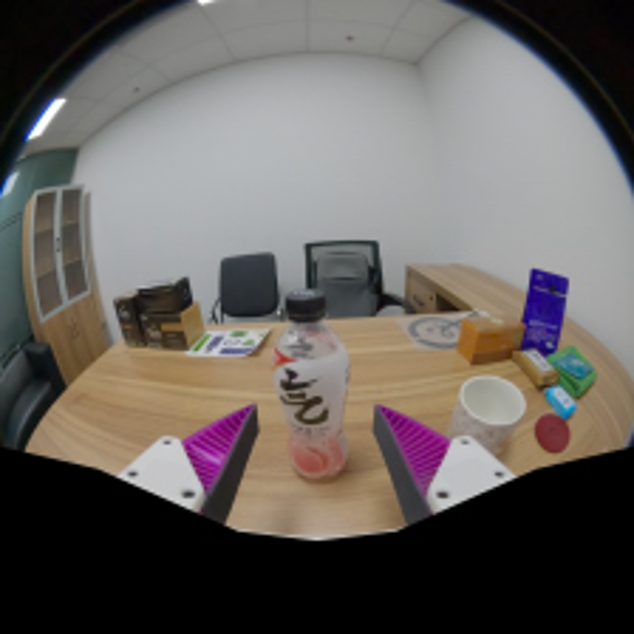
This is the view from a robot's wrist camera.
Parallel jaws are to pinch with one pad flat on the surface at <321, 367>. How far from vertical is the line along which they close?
about 68°
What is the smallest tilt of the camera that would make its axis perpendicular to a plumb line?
about 22°
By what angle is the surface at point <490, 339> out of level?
about 86°
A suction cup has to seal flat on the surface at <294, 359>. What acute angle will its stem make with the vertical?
about 58°
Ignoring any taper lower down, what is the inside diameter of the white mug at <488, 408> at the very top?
about 8.8 centimeters
